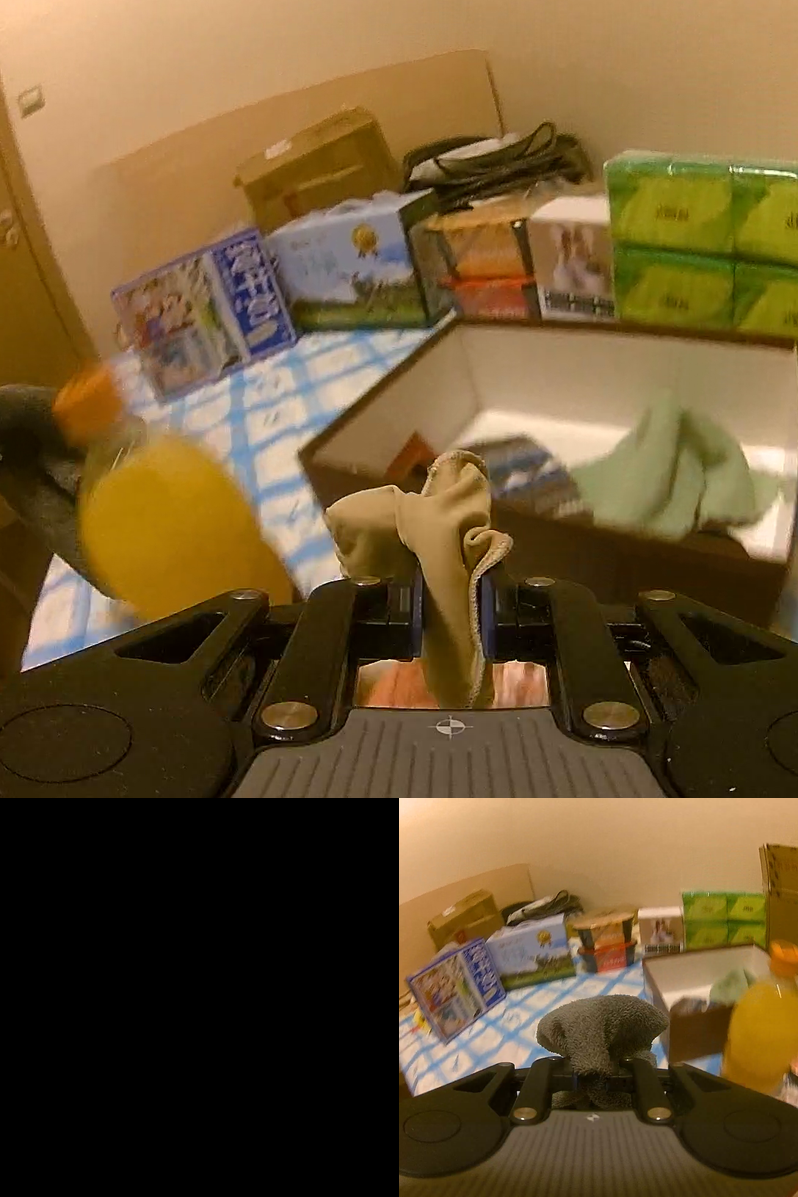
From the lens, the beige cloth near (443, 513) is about 0.12 meters away.
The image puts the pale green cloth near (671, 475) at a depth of 0.37 meters.
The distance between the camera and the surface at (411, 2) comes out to 1.49 meters.
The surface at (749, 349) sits 0.38 meters from the camera.
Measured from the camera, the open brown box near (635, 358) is 0.46 meters away.
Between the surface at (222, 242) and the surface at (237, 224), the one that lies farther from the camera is the surface at (237, 224).
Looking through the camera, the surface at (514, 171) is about 1.27 meters away.
